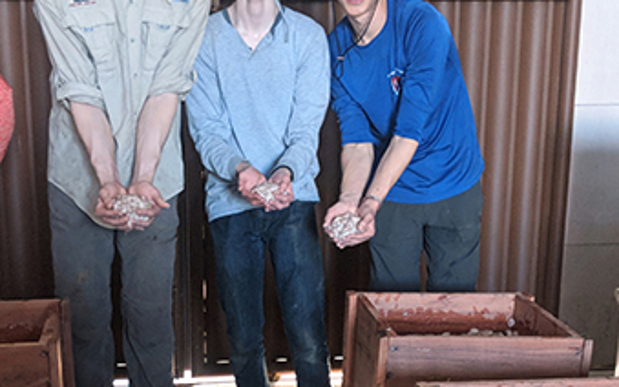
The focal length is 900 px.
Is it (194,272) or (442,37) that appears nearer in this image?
(442,37)

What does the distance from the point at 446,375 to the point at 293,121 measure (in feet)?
3.02

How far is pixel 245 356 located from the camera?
2.69m

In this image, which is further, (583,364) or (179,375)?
(179,375)

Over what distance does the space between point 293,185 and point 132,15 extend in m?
0.64

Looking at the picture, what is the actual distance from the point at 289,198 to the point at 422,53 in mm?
535

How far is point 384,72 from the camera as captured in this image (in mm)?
2601

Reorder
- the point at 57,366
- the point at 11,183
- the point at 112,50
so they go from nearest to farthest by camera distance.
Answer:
the point at 57,366 → the point at 112,50 → the point at 11,183

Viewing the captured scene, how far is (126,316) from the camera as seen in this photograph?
2.54 m

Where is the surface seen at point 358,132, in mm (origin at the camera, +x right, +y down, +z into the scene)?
(142, -175, 2645)

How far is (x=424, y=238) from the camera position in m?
2.71

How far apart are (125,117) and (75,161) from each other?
0.59 ft

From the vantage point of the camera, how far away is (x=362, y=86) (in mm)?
2636

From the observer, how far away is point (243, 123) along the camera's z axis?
8.54ft

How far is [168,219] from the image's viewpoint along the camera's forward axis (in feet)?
8.24

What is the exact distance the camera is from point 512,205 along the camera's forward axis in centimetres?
357

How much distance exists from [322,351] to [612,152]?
1.59 metres

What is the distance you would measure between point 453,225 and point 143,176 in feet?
2.98

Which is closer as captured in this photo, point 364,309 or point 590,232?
point 364,309

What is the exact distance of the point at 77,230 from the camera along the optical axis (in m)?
2.46

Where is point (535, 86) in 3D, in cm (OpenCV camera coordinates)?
(86, -40, 351)

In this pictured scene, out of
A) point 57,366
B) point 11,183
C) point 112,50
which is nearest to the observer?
point 57,366

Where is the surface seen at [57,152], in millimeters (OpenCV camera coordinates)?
(-690, -111, 2454)
